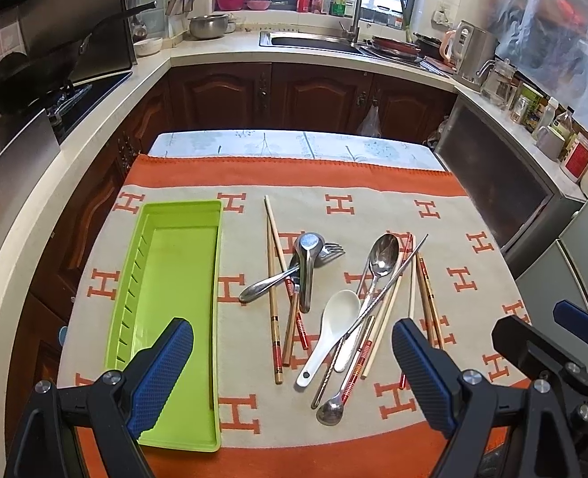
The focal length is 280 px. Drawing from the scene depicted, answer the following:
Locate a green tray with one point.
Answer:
(179, 273)

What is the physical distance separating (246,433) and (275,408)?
4.2 centimetres

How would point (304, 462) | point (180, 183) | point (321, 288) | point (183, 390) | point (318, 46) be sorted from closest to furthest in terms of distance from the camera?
1. point (304, 462)
2. point (183, 390)
3. point (321, 288)
4. point (180, 183)
5. point (318, 46)

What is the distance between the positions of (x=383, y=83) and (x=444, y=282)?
815 mm

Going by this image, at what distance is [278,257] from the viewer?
364 mm

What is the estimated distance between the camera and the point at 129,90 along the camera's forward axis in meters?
0.498

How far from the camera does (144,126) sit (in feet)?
2.089

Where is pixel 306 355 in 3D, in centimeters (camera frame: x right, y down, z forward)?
(1.4, 12.8, 28.5)

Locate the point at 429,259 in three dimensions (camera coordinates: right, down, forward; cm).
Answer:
(20.9, 3.2, 38.9)

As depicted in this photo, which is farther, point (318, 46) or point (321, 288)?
point (318, 46)

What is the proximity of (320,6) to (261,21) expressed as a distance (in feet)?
1.045

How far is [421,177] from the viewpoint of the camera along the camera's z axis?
527mm

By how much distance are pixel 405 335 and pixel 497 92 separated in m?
1.270

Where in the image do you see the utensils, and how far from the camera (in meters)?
[336,300], 0.328 meters

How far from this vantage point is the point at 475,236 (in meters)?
0.433

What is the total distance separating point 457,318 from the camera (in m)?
0.327

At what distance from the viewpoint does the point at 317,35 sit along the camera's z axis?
1102 mm

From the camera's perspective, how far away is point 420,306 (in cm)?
33.7

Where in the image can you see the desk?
[300,145]

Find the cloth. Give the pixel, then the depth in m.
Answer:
(300, 466), 0.204 m
